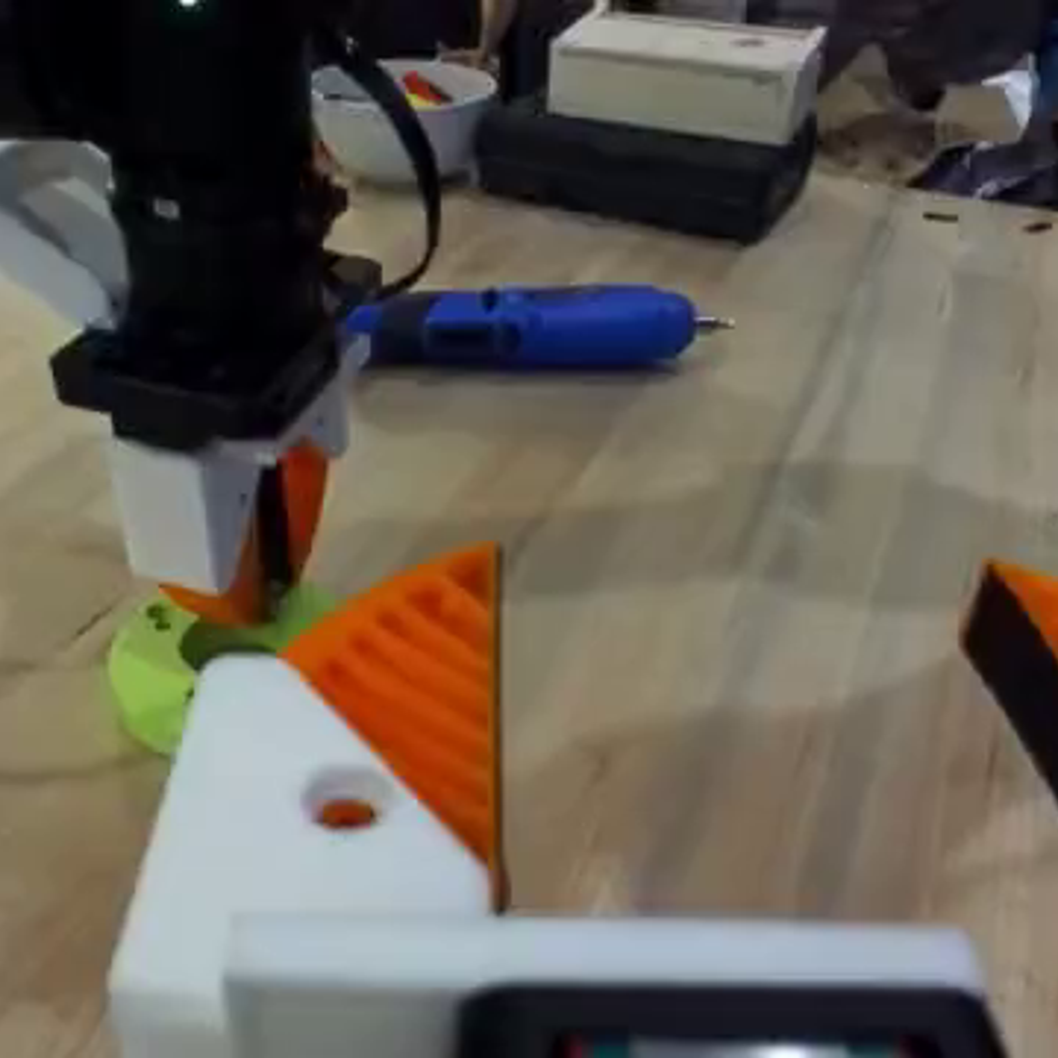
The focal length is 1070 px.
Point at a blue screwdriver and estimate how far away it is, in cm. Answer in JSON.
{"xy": [518, 324], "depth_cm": 58.9}
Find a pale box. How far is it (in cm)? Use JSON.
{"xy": [677, 72], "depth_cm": 78.1}
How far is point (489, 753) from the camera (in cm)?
15.1
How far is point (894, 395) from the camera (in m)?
0.60
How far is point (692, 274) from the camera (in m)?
0.74
